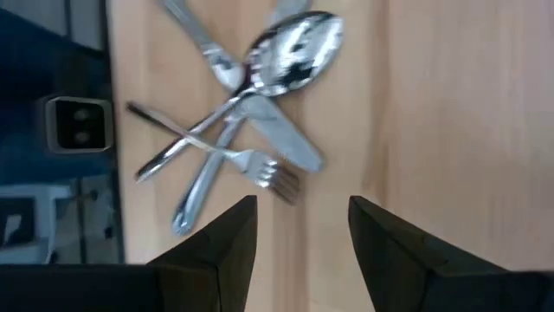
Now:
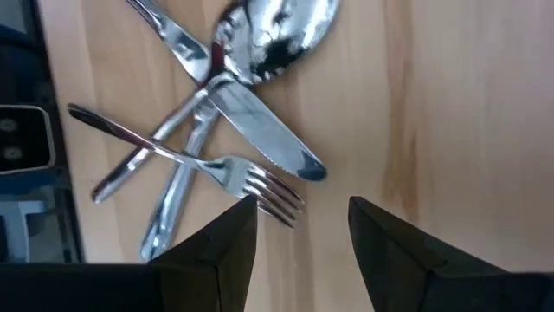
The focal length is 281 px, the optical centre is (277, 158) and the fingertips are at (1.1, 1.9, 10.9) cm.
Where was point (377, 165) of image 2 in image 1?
[360, 161]
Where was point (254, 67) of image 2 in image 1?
[274, 83]
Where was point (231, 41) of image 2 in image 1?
[258, 63]
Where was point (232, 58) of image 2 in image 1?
[257, 76]
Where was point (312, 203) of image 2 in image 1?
[309, 187]
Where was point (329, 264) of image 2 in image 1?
[320, 236]
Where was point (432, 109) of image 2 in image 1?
[402, 120]
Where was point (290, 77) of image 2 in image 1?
[300, 91]
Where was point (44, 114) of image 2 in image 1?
[104, 109]
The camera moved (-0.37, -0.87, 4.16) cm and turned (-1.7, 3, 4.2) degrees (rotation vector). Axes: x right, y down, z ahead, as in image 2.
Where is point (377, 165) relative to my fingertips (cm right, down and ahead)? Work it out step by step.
Match in image 1: (360, 161)
Lens distortion: small
Without the rotation = (360, 161) rotated by (1.7, -3, -4.2) degrees = (344, 147)
Disparity in x = 344 - 377 = -33 px
Pixels from centre = 344 - 277 = 67 px
Depth = (focal length · move right - pixels from centre · move ahead) / disparity = (281 · (-0.37) - 67 · 4.16) / (-33) = (-103.97 - 278.72) / (-33) = -382.69 / (-33) = 11.6 cm
Right of the camera = (x - centre x) · depth / focal length = (377 - 277) · 11.6 / 281 = 4.1 cm
Down from the camera = (y - centre y) · depth / focal length = (165 - 158) · 11.6 / 281 = 0.3 cm
From the fingertips = (right, down, depth) - fingertips = (4.1, 0.3, 11.6) - (1.1, 1.9, 10.9) = (3.0, -1.6, 0.7) cm
Between the fingers? maybe
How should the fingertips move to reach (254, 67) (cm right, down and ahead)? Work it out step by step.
Match in image 1: (274, 83)
Lens distortion: small
Without the rotation = (274, 83) rotated by (1.7, -3, -4.2) degrees = (253, 75)
Disparity in y = 75 - 67 = 8 px, too small to triangulate
Depth by eye ≈ 12.7 cm
Right of the camera = (x - centre x) · depth / focal length = (254 - 277) · 12.7 / 281 = -1.0 cm
Down from the camera = (y - centre y) · depth / focal length = (67 - 158) · 12.7 / 281 = -4.1 cm
From the fingertips = (right, down, depth) - fingertips = (-1.0, -4.1, 12.7) - (1.1, 1.9, 10.9) = (-2.1, -6.0, 1.8) cm
Between the fingers? no
